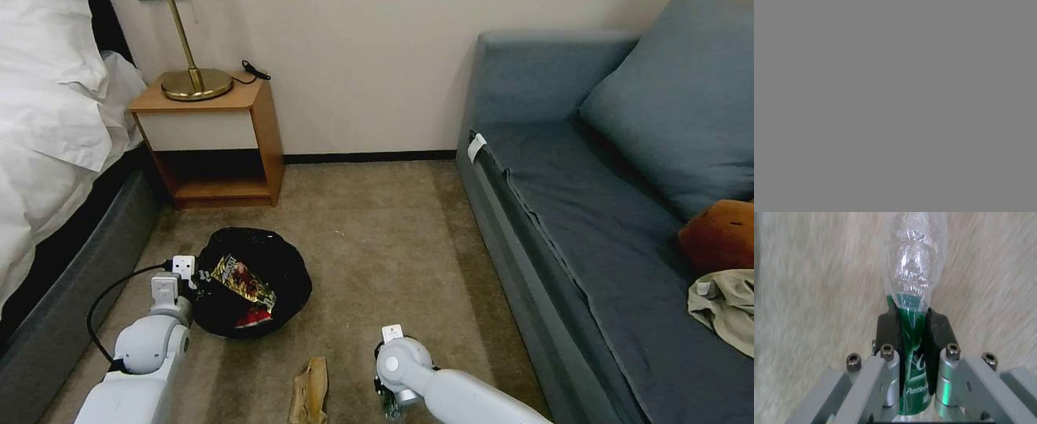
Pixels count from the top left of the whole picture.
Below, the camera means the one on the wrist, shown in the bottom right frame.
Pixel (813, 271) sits 7.5 inches from the camera.
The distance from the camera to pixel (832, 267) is 7.5 inches.
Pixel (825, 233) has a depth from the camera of 7.3 inches.
